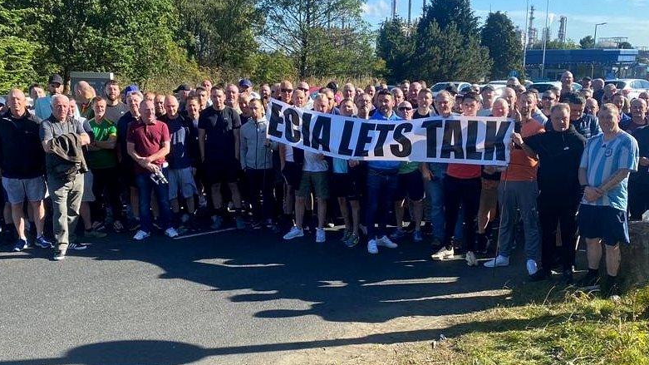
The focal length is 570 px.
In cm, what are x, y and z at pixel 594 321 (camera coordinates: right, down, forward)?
(239, 123, 502)

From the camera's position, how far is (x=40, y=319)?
17.4 ft

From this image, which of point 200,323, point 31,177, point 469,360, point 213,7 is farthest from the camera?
point 213,7

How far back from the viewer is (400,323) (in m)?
5.33

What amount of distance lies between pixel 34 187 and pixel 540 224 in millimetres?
6398

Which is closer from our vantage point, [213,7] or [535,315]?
[535,315]

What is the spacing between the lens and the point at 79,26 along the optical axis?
25.8 meters

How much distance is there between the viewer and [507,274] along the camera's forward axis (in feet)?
21.7

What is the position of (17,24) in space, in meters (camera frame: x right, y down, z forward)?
(-12.60, -6.47, 23.20)

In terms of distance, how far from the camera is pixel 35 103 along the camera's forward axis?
9.28 metres

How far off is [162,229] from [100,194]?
3.62 feet

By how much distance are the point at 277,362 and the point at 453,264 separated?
3.22 m

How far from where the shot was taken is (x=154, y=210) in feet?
29.8

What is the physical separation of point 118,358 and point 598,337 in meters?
3.94

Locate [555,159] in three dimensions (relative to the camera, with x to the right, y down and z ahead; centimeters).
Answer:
(251, -25, 615)

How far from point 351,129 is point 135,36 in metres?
23.2

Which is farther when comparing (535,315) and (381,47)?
(381,47)

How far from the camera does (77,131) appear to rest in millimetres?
7469

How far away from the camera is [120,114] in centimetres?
852

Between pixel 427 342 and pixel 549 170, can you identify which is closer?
pixel 427 342

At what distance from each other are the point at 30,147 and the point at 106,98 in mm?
1764

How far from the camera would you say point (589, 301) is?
5485mm

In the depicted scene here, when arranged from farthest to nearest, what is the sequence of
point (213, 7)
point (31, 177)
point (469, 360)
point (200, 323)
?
point (213, 7)
point (31, 177)
point (200, 323)
point (469, 360)
